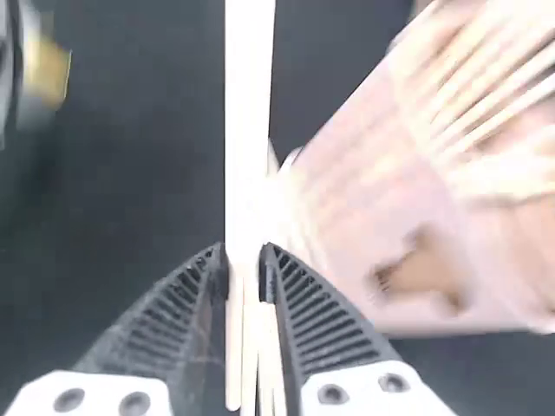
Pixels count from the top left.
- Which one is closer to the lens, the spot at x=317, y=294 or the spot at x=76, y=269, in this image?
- The spot at x=317, y=294
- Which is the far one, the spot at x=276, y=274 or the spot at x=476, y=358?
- The spot at x=476, y=358
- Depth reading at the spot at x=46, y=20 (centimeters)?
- Roughly 27.4 cm
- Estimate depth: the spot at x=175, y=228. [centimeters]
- Roughly 26.8 cm
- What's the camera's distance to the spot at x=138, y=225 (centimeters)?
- Roughly 26.1 cm
